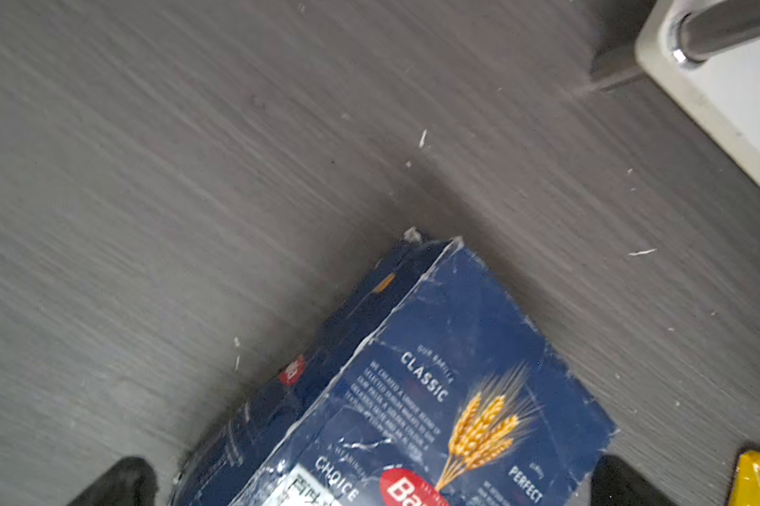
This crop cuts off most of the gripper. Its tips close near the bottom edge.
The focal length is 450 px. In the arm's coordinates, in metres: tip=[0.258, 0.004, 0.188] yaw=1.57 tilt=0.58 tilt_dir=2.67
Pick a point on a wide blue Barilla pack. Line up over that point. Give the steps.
Wide blue Barilla pack: at (373, 495)
Spot straight below the gripper: (275, 335)
Error right in the image ≈ 0.035 m
Error up in the image ≈ -0.055 m
Image right, in the arm's axes = (cos(yaw), sin(yaw)) = (cos(1.57), sin(1.57)) = (0.001, 1.000)
Image up, in the arm's axes = (-sin(yaw), cos(yaw)) = (-1.000, 0.001)
Move = error right × image right + error up × image up = 0.035 × (0.001, 1.000) + (-0.055) × (-1.000, 0.001) = (0.055, 0.035) m
Target = tip + move = (0.258, 0.004) + (0.055, 0.035) = (0.313, 0.039) m
Length of the move = √(0.055² + 0.035²) = 0.065 m
Lined up before the move (within 0.02 m)? 0.065 ≥ 0.02, so no
